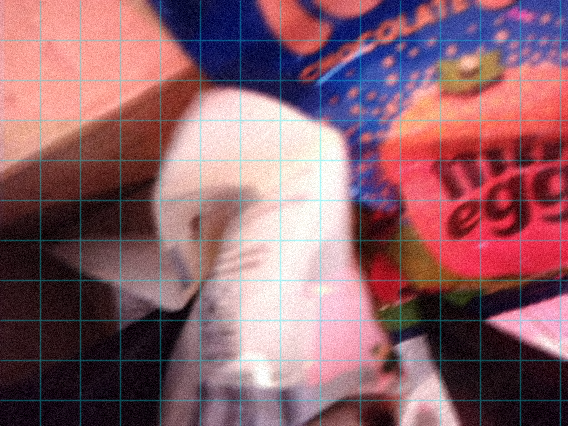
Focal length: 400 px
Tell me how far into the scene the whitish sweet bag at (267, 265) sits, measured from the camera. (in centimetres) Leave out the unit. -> 7.5
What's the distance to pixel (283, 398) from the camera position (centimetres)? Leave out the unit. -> 7.7
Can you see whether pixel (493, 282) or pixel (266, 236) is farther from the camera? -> pixel (493, 282)
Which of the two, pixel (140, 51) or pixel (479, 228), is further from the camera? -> pixel (479, 228)
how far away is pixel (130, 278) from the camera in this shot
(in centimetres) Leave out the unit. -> 11.4
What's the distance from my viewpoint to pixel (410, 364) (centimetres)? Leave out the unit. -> 13.3
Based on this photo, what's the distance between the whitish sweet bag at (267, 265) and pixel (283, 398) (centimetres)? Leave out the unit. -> 2.6
